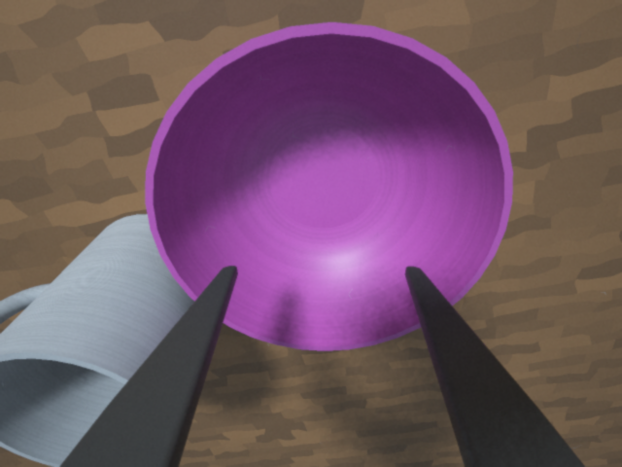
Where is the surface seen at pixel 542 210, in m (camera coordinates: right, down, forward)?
(0.133, -0.013, 0.202)

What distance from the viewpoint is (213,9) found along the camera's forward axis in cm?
15.2

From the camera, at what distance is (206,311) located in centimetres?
10.8

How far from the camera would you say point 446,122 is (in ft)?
0.48

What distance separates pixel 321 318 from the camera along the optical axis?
0.633 feet

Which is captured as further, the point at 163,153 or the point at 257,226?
the point at 257,226

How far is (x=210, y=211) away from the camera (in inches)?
6.93

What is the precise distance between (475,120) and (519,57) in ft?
0.20

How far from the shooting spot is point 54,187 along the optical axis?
0.20m

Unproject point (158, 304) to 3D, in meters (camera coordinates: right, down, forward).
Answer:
(-0.068, 0.032, 0.158)

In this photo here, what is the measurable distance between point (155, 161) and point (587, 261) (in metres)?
0.25

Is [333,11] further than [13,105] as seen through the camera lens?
No

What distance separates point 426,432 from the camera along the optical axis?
31.9 cm

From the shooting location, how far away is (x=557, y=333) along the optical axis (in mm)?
253

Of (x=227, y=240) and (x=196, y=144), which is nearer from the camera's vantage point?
(x=196, y=144)

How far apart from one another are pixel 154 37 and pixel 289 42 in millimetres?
81

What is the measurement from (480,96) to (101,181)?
18.9cm
